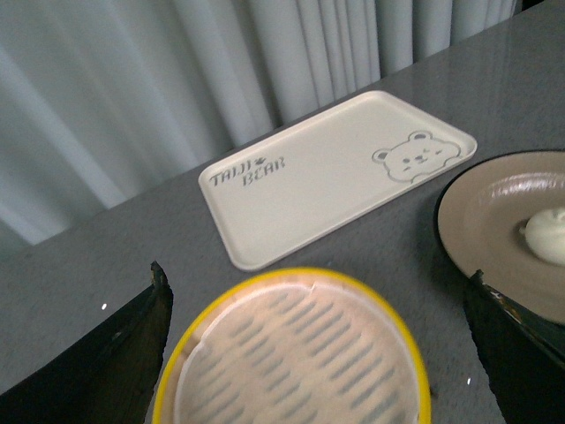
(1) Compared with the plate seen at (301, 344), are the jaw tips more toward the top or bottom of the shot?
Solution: top
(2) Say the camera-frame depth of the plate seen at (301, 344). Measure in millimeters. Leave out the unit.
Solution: 332
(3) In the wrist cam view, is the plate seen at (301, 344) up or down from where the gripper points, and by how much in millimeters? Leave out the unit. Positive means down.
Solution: +201
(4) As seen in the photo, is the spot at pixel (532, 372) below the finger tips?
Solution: yes
